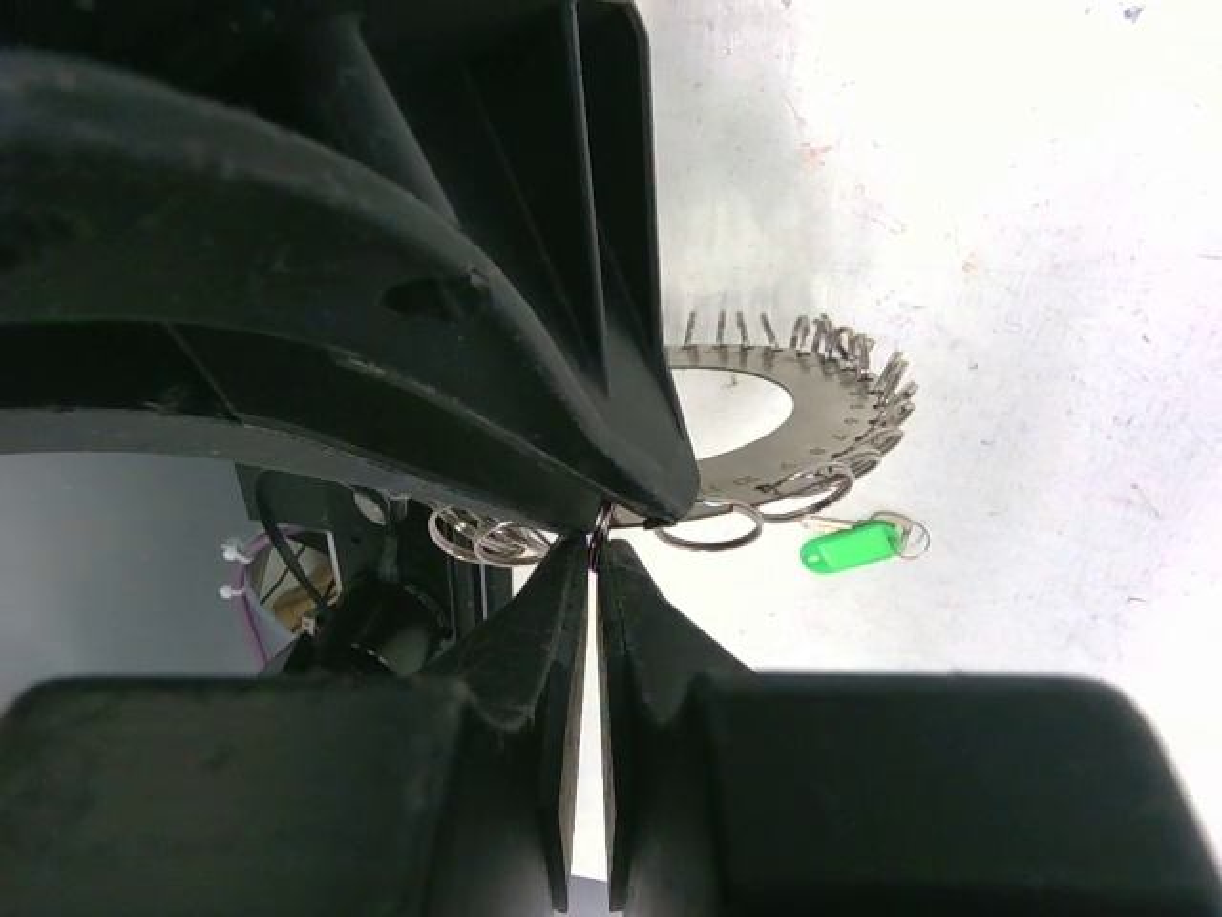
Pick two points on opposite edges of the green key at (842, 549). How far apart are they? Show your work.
Physical size ≈ 4.9 cm
Edge pixels: (802, 560), (899, 534)
Size in pixels = √((899 - 802)² + (560 - 534)²) = 100 px
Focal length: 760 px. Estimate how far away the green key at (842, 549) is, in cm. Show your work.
Depth = focal length × physical size / size in pixels = 760 × 4.9 / 100 = 37.2 cm
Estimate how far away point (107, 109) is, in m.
0.041
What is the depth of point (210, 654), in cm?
51.7
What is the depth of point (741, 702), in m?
0.033
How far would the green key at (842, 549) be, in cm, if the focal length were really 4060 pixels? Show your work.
Depth = focal length × physical size / size in pixels = 4060 × 4.9 / 100 = 198.9 cm
